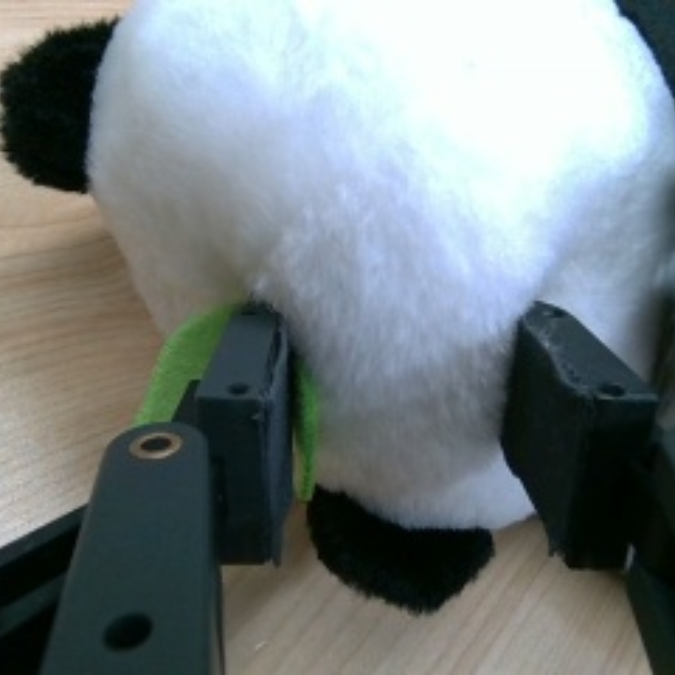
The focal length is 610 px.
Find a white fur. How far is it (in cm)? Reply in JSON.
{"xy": [395, 164], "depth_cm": 8.4}
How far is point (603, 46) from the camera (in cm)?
10.7
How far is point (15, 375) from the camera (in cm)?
13.8
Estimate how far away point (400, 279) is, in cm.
8.7
